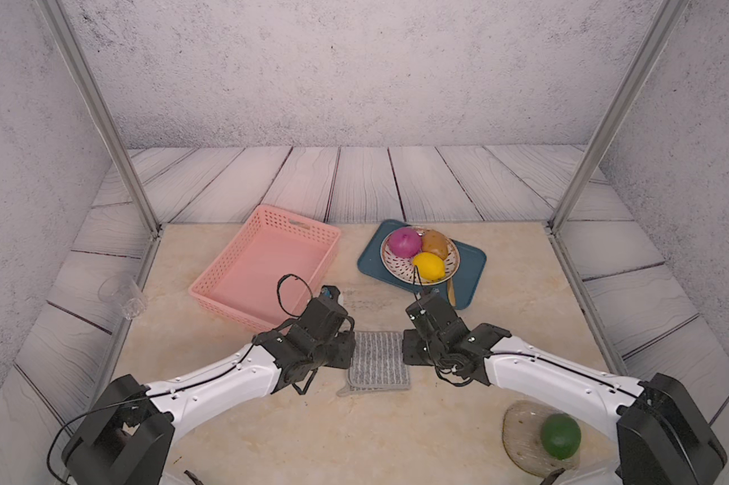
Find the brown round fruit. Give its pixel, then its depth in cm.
(431, 240), 112.5 cm
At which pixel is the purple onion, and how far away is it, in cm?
(403, 242), 110.9 cm
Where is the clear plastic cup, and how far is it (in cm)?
(123, 291), 104.8 cm
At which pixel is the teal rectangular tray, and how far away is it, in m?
(371, 261), 1.143 m
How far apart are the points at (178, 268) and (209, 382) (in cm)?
69.7
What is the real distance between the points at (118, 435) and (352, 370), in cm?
52.7
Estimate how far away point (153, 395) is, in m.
0.47
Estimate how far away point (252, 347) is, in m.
0.58
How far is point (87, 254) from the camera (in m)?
0.95
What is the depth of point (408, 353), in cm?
78.3
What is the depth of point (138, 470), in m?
0.42
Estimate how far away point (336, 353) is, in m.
0.77
